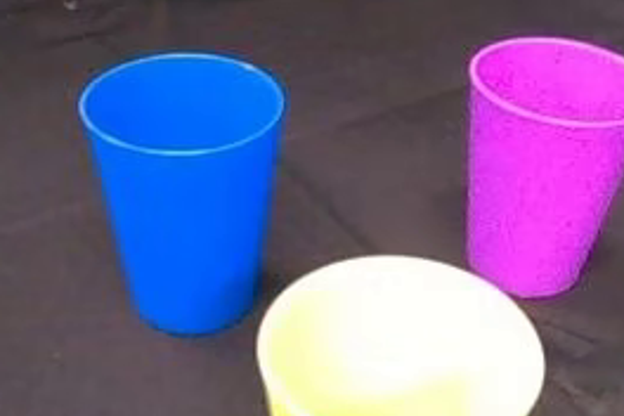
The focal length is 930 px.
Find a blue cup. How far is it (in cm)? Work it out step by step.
Location: (183, 126)
Endpoints: (168, 56), (241, 315)
Size in pixels = √((241 - 168)² + (315 - 56)²) = 269 px
Physical size ≈ 9.2 cm
Depth = focal length × physical size / size in pixels = 930 × 9.2 / 269 = 31.8 cm
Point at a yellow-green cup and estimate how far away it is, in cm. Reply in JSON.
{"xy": [400, 362], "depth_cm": 23.7}
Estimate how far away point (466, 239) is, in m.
0.378
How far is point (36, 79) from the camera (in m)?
0.464
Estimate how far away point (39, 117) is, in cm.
43.7
